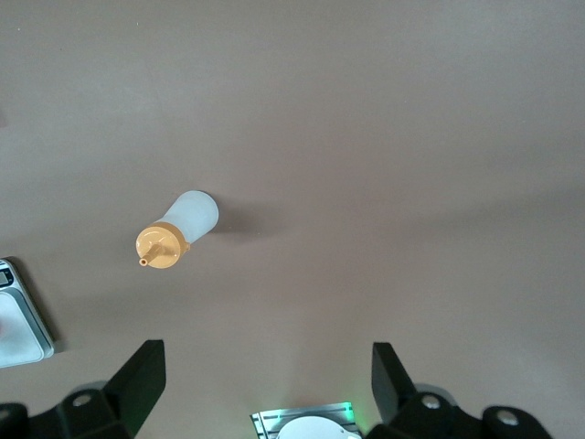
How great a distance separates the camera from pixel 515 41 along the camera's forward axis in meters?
0.46

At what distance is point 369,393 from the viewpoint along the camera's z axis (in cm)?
65.2

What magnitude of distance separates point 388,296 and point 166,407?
491 mm

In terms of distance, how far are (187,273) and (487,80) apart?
0.54 meters

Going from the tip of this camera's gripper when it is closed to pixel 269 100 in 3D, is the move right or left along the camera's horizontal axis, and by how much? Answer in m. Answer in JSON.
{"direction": "left", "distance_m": 0.026}

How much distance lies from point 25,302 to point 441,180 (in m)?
0.73

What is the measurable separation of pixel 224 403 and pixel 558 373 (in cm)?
60.7

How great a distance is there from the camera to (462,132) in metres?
0.50

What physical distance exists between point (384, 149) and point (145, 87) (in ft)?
1.18

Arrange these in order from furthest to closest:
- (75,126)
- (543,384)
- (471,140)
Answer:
(543,384) > (75,126) > (471,140)

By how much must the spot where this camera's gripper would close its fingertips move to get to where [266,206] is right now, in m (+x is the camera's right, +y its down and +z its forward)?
(-0.034, -0.083, 0.390)

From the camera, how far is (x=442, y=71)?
0.48 meters

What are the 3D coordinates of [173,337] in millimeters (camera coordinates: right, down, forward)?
(-223, 214, 646)

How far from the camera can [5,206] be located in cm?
58.9

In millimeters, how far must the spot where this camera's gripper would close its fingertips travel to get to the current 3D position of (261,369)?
536

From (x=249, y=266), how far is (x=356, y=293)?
18.3 centimetres

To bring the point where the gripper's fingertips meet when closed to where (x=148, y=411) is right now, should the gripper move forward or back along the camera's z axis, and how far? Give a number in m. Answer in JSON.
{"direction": "back", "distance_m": 0.030}

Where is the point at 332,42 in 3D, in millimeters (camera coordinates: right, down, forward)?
(50, -241, 476)

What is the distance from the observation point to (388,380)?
0.12 meters

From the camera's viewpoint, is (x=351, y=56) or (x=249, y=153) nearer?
(x=351, y=56)

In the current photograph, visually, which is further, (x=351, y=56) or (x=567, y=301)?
(x=567, y=301)

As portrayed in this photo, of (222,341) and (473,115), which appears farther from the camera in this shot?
(222,341)

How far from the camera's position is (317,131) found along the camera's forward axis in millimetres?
513

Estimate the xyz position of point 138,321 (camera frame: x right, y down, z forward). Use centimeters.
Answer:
(-28.5, 18.3, 64.1)

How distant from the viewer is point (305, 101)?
1.645 ft

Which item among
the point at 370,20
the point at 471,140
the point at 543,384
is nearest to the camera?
the point at 370,20

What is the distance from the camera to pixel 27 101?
532 mm
